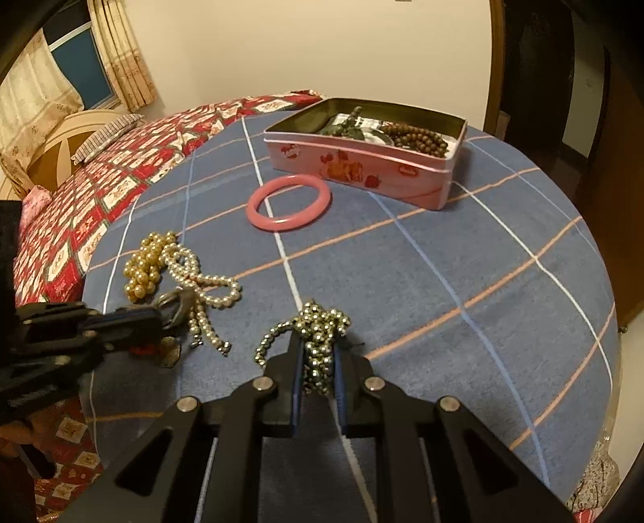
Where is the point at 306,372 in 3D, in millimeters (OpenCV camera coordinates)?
(-3, 42, 101)

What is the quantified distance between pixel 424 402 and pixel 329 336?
1.95 inches

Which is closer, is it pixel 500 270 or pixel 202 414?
pixel 202 414

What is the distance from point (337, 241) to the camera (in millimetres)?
179

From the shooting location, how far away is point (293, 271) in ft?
0.552

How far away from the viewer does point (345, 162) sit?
201mm

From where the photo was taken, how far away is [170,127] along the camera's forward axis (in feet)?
2.050

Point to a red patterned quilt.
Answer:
(101, 181)

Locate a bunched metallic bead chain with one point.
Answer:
(318, 334)

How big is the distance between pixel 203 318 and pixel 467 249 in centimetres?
19.2

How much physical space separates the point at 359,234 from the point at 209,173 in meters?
0.222

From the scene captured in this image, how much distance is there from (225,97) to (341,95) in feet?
3.492

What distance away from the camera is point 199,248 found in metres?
0.202

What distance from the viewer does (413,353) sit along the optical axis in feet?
0.396

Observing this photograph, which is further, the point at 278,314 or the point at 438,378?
the point at 278,314

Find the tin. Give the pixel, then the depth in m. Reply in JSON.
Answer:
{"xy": [362, 169], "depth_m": 0.196}

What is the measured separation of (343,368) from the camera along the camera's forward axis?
87 millimetres

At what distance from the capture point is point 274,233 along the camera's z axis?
0.196 meters

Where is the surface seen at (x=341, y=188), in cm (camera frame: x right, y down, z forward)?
(2.5, -7.9, 21.7)
